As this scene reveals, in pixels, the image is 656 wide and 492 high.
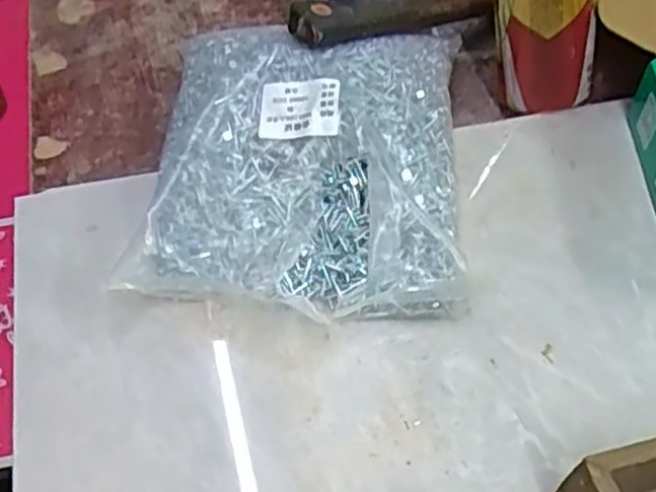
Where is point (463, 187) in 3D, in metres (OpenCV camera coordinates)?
(0.090, -0.039, 0.499)

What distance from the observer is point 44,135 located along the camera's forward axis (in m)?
0.546

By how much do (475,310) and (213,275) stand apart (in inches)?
5.99

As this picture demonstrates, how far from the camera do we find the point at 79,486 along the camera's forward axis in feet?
1.188

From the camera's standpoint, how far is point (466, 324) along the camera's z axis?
1.389 ft

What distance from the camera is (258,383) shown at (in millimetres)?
400

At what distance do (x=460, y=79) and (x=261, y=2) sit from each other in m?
0.183

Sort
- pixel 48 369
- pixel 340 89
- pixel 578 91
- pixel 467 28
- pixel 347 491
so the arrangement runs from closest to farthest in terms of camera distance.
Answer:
pixel 347 491 < pixel 48 369 < pixel 340 89 < pixel 578 91 < pixel 467 28

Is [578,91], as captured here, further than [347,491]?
Yes

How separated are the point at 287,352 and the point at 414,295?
77mm

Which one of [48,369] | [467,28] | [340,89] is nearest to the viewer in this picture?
[48,369]

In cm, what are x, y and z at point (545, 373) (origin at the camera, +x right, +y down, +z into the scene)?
(12.0, 7.0, 41.0)

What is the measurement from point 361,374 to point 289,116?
0.164 m

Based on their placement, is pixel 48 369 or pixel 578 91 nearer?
pixel 48 369

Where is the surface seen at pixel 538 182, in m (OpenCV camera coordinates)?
(0.140, -0.042, 0.500)

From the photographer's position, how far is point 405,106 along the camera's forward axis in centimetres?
47.6

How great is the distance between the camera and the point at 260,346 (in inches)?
16.26

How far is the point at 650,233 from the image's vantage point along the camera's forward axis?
47.2 centimetres

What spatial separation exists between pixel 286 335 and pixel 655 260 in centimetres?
23.2

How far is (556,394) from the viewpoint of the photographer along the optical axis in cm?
40.2

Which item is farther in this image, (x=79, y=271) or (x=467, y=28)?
(x=467, y=28)

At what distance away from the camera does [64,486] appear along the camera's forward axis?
36.1 cm

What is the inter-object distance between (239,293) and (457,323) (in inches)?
4.93
